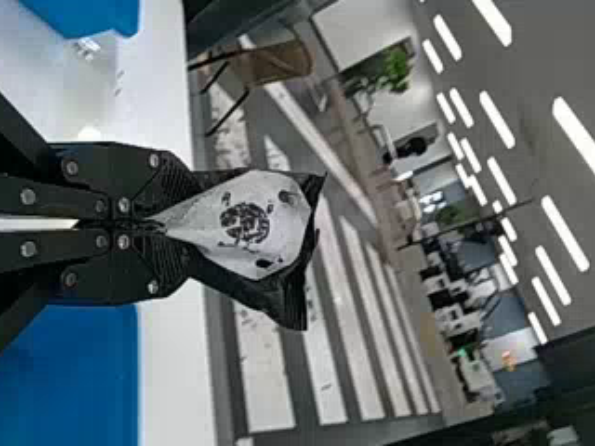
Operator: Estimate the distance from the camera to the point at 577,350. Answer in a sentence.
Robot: The point at 577,350 is at a depth of 1.15 meters.
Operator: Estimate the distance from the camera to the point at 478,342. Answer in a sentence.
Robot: The point at 478,342 is at a depth of 6.42 meters.
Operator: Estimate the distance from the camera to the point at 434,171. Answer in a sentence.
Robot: The point at 434,171 is at a depth of 6.73 meters.
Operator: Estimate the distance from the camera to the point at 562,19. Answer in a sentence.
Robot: The point at 562,19 is at a depth of 3.31 meters.
